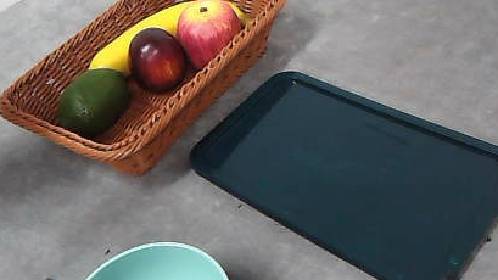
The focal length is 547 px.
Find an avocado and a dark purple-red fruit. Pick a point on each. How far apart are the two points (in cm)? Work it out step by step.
Avocado: pixel (93, 101), depth ≈ 54.3 cm
Dark purple-red fruit: pixel (157, 60), depth ≈ 57.0 cm
Difference in the image plane ≈ 7.5 cm
Depth difference = 57.0 − 54.3 = 2.7 cm
Distance = √(difference in the image plane² + depth difference²) = √(7.5² + 2.7²) = 8.0 cm
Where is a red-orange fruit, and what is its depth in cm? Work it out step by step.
Pixel: (208, 32)
Edge pixels: (182, 48), (230, 5)
Size in the image = √((230 − 182)² + (48 − 5)²) = 64 px
Actual size ≈ 6.8 cm
Depth = focal length × actual size ÷ size in the image = 547 × 6.8 ÷ 64 = 58.1 cm
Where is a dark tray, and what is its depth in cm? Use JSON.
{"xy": [356, 178], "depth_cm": 48.0}
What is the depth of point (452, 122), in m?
0.509
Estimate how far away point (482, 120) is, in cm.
50.3
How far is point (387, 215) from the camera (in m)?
0.448
